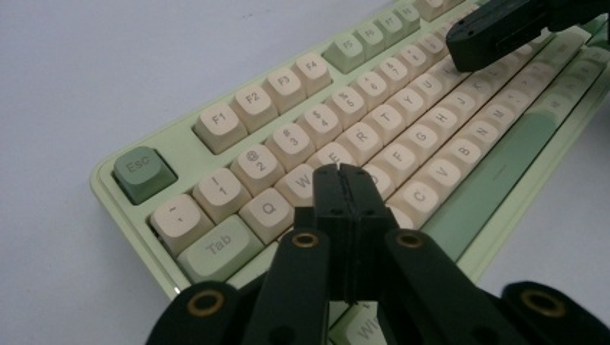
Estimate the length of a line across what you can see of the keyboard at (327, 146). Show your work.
Real size ≈ 24.5 cm
Opposite edges: (104, 159), (579, 132)
Apparent size = √((579 − 104)² + (159 − 132)²) = 476 px
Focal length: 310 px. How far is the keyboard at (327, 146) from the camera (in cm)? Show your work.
Depth = focal length × real size / apparent size = 310 × 24.5 / 476 = 16.0 cm
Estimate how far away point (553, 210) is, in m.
0.171
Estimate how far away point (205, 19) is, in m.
0.240
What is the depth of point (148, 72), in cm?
20.4
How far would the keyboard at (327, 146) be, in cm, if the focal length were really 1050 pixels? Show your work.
Depth = focal length × real size / apparent size = 1050 × 24.5 / 476 = 54.0 cm
